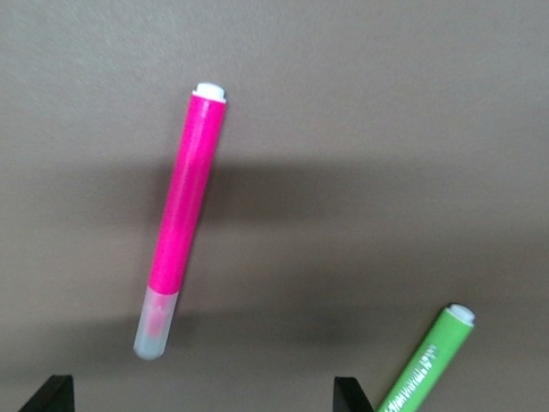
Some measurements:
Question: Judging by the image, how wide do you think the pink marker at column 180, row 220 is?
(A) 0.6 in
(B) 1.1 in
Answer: (A) 0.6 in

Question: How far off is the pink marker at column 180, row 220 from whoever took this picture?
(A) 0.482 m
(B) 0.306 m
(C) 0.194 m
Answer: (C) 0.194 m

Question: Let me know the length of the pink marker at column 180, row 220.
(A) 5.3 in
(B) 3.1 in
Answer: (A) 5.3 in

